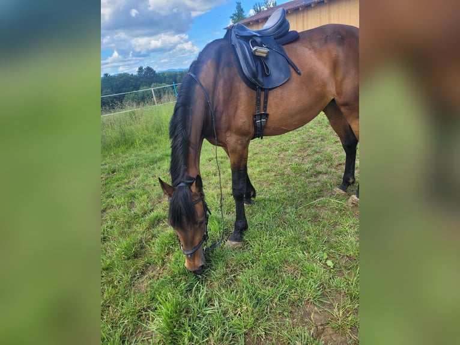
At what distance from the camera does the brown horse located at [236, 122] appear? about 2.146 meters
